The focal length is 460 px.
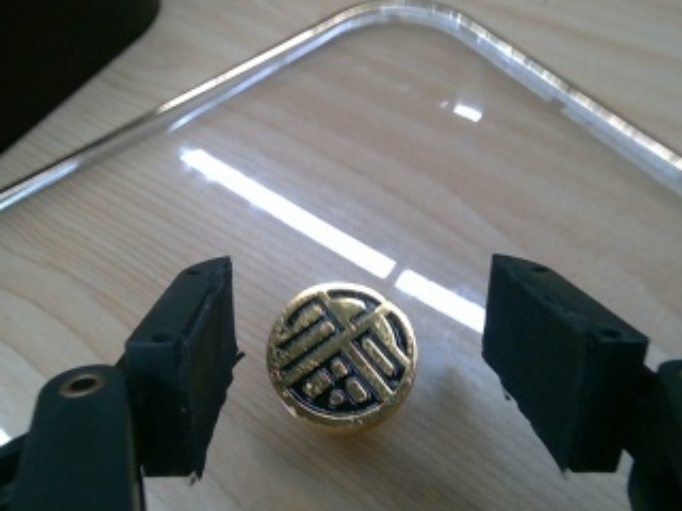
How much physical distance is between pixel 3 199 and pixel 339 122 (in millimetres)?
128

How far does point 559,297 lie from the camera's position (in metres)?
0.08

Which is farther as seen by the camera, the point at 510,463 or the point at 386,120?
the point at 386,120

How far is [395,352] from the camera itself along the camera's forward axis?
10.3 cm

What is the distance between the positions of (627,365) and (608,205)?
0.10 meters

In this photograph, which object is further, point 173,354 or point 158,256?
point 158,256

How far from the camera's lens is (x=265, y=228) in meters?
0.15

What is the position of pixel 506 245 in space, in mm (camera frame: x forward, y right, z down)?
(145, 51, -3)

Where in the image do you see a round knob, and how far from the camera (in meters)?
(342, 354), 0.105 meters

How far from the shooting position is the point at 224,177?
16.4 cm

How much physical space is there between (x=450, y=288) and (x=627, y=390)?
0.07 m

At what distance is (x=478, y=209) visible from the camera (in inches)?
6.01

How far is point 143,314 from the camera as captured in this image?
0.14 m

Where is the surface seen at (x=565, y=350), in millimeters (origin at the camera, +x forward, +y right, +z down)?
(73, 35, 15)

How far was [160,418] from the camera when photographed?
66 mm

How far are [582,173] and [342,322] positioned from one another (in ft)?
0.35

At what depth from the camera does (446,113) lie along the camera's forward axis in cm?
17.4
